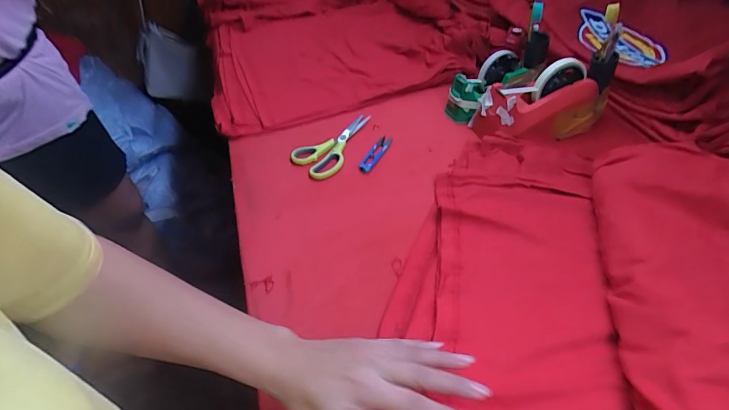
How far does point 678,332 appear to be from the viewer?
0.342m

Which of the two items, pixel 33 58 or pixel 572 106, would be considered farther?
pixel 33 58

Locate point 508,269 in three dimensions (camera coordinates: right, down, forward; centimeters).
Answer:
(16.4, 7.3, 46.0)

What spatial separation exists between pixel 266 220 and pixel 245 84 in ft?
1.345

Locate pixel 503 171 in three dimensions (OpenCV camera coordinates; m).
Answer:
(0.198, -0.048, 0.576)

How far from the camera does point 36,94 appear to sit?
2.431 feet

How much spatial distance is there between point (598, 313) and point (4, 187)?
0.516 meters

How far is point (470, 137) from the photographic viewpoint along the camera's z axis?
676 millimetres

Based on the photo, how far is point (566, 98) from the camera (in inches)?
25.08

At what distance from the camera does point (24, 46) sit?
27.46 inches

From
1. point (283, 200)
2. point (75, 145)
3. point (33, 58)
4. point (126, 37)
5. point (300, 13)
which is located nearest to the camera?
point (283, 200)

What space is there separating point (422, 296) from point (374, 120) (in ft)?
1.226

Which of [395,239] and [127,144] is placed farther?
[127,144]

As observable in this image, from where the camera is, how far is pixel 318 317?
455 millimetres

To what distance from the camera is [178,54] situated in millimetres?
1264

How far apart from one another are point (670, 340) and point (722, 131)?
41.0cm

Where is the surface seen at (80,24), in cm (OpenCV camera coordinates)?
(-86.4, -54.8, 122.6)

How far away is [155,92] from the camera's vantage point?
53.32 inches

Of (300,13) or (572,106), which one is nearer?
(572,106)

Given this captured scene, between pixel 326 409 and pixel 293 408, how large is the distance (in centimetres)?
2.9

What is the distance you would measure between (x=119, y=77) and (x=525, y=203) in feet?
4.397

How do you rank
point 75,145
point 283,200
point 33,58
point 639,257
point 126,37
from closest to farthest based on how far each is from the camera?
1. point 639,257
2. point 283,200
3. point 33,58
4. point 75,145
5. point 126,37

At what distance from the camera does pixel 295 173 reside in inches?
25.04
